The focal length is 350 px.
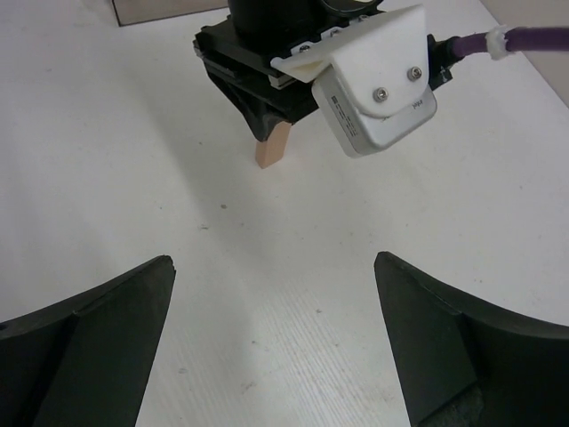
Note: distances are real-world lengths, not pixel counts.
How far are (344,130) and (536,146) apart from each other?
15.96 inches

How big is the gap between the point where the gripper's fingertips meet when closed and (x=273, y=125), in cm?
14.8

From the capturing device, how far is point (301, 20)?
18.4cm

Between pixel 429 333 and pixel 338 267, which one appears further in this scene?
pixel 338 267

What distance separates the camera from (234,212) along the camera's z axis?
32.9 centimetres

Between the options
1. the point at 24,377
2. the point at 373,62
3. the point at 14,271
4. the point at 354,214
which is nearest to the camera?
the point at 24,377

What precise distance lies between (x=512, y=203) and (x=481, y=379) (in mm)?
401

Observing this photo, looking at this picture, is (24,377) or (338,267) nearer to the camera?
(24,377)

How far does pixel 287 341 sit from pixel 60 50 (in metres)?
0.361

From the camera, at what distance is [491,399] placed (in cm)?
6.7

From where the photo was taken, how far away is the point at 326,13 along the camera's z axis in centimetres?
18.8

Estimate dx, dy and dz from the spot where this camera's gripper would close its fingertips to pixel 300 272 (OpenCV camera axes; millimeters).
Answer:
(19, 33, 173)

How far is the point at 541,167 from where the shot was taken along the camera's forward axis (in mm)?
428

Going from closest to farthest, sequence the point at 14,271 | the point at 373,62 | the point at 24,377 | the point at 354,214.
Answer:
1. the point at 24,377
2. the point at 373,62
3. the point at 14,271
4. the point at 354,214

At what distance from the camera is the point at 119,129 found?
33.4cm

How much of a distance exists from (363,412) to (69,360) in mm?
275

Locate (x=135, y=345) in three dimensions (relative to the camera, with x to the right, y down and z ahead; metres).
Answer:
(-0.048, 0.041, 0.111)

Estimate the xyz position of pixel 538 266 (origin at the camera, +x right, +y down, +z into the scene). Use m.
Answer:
(0.273, 0.055, 0.377)

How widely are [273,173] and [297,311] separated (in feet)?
0.442

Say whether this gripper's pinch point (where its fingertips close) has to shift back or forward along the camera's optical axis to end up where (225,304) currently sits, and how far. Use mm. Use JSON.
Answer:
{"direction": "forward", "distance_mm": 150}

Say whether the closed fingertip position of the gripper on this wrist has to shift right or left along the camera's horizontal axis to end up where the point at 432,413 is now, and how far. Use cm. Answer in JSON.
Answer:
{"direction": "right", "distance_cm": 4.4}

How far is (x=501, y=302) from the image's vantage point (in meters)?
0.353

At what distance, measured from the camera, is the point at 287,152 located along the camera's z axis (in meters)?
0.363

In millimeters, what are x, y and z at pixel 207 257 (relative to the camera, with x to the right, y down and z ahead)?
(-69, 36, 310)

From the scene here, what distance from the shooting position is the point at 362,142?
0.508 feet

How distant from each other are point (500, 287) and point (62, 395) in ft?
1.285

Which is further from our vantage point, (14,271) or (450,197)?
(450,197)
